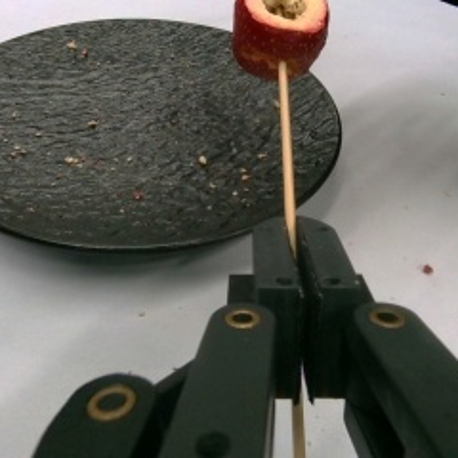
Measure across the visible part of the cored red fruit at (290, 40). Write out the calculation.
Actual span ≈ 3.6 cm
Endpoints: (233, 40), (325, 40)
Span in pixels = 325 − 233 = 92 px
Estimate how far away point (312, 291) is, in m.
0.08
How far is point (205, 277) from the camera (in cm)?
17.5
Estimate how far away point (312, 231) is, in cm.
10.1
